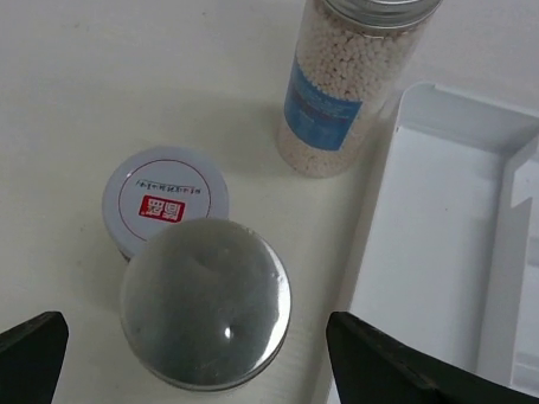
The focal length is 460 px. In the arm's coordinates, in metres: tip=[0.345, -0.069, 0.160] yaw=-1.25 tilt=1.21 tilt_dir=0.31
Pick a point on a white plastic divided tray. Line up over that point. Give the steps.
White plastic divided tray: pixel (472, 264)
Going straight down, the gripper lands at: (194, 323)
Error right in the picture ≈ 0.183 m
Error up in the picture ≈ 0.071 m
Picture right, in the arm's axes = (cos(yaw), sin(yaw)) = (cos(-1.25), sin(-1.25)) = (0.315, -0.949)
Picture up, in the arm's axes = (-sin(yaw), cos(yaw)) = (0.949, 0.315)
Move = error right × picture right + error up × picture up = 0.183 × (0.315, -0.949) + 0.071 × (0.949, 0.315) = (0.125, -0.151) m
New position = tip + move = (0.345, -0.069) + (0.125, -0.151) = (0.470, -0.220) m
Length of the move = √(0.125² + (-0.151)²) = 0.196 m
Lined up before moving (within 0.02 m)? 0.196 ≥ 0.02, so no
